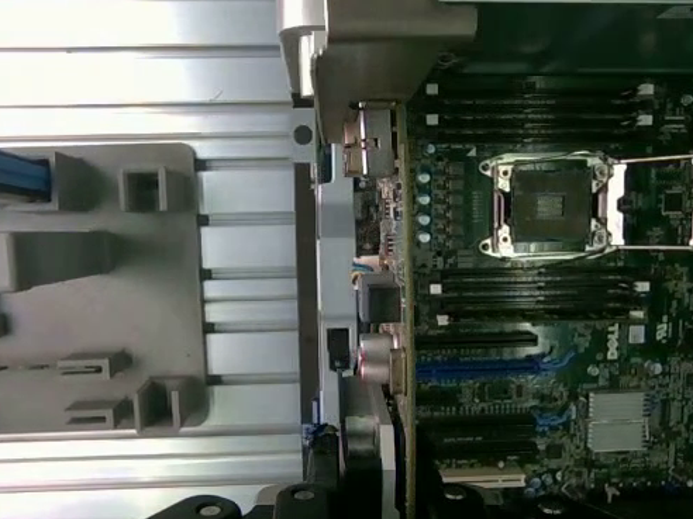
Could you tell me how far apart the motherboard at (572,364) and point (454,376) really are? Give it in meters.
Roughly 0.088 metres.
Estimate the camera's range to point (95,89). Give it in meters.
Roughly 0.398 metres.
Along the viewing direction, how far away is the motherboard at (572,364)? Give it in meters.
Roughly 0.402 metres.
So how far away from us is the gpu at (392,474) in this picture? Give it in meters.
Roughly 0.114 metres.
How far away from the viewer does point (454,376) sit? Give it in meters.
Roughly 0.398 metres.
Quick sanity check: point (362,130) more than 0.24 metres out from the camera? Reply YES or NO.
NO.
How far off is point (297,128) from the gpu at (392,474)? Give it in meters.
Roughly 0.316 metres.
